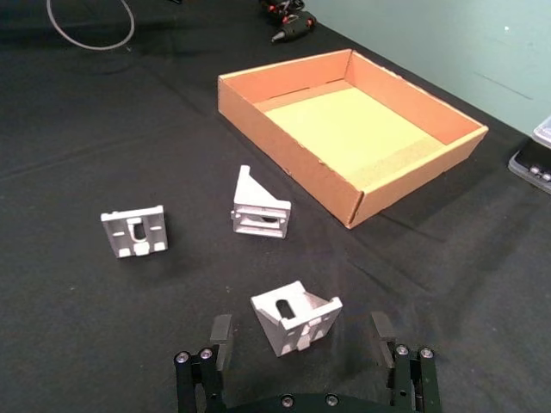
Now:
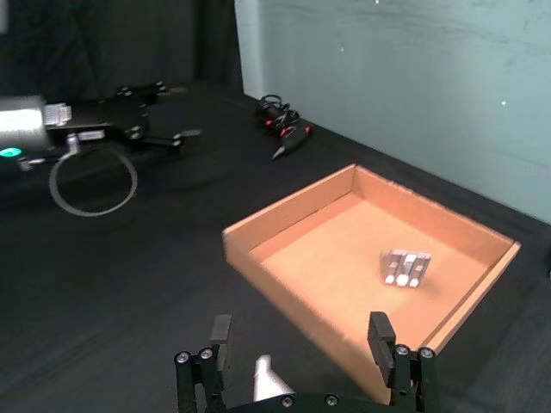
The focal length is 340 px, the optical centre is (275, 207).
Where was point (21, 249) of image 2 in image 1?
[14, 75]
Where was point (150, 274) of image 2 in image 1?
[143, 112]
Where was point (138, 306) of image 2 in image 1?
[131, 133]
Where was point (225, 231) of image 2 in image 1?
[220, 77]
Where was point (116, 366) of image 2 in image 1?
[110, 172]
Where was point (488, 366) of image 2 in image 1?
[439, 214]
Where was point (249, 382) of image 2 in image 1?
[230, 197]
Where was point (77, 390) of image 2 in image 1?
[74, 183]
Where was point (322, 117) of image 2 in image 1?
hidden
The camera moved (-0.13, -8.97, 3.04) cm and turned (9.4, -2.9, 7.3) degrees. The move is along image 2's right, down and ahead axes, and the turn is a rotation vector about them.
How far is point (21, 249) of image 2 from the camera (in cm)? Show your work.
Match in image 1: (14, 75)
Lens distortion: small
Corrected for the turn = (14, 75) rotated by (-9.4, 2.9, -7.3) degrees = (40, 169)
Shift in y = 169 - 249 = -80 px
Pixels from centre = 169 - 207 = -38 px
Depth = (focal length * move down - pixels from centre * move ahead) / shift = (340 * (-8.97) - (-38) * 3.04) / (-80) = (-3049.8 - (-115.52)) / (-80) = -2934.28 / (-80) = 36.7 cm
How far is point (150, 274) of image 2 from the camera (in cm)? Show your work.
Match in image 1: (143, 112)
Lens distortion: small
Corrected for the turn = (143, 112) rotated by (-9.4, 2.9, -7.3) degrees = (159, 187)
Shift in y = 187 - 274 = -87 px
Pixels from centre = 187 - 207 = -20 px
Depth = (focal length * move down - pixels from centre * move ahead) / shift = (340 * (-8.97) - (-20) * 3.04) / (-87) = (-3049.8 - (-60.8)) / (-87) = -2989 / (-87) = 34.4 cm
